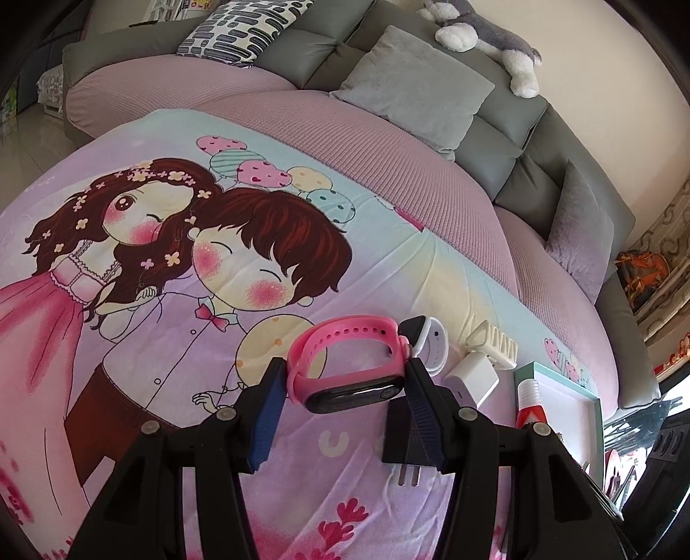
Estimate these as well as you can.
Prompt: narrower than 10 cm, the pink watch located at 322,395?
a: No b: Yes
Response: b

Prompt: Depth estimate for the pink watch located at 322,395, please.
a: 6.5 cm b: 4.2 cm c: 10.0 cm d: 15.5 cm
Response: c

